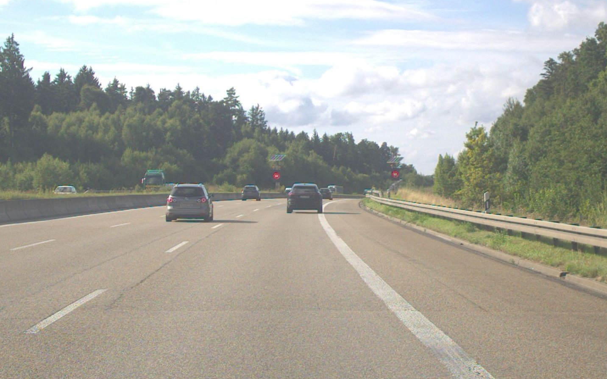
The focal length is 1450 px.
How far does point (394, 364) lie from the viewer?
1226 cm

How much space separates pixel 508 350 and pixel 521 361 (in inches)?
31.5

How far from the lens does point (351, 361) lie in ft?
40.8

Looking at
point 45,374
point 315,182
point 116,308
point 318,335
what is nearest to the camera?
point 45,374

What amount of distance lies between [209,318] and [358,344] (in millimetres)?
3016

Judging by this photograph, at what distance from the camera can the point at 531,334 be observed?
14890 mm

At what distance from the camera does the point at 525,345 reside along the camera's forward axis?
13877mm

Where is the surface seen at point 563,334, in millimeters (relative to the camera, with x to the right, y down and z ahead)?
(2660, 1479, 14913)

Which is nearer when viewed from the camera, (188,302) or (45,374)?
(45,374)

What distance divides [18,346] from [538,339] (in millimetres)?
5010

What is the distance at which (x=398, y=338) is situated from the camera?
14.3 m

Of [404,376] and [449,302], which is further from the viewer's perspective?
[449,302]

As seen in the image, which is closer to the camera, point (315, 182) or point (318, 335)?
point (318, 335)

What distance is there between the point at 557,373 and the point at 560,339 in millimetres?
2433

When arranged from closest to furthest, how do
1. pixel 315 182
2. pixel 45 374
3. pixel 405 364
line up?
pixel 45 374 → pixel 405 364 → pixel 315 182

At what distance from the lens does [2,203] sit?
176 ft

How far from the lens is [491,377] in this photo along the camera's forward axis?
11.5 m

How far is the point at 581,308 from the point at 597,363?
5731 mm

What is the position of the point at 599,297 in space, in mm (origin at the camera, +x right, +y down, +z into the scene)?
(4046, 1471, 19920)

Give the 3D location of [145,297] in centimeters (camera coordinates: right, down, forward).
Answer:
(-208, 141, 1905)

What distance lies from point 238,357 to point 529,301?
7295 mm

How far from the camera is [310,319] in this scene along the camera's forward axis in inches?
633

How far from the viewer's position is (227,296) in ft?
63.5
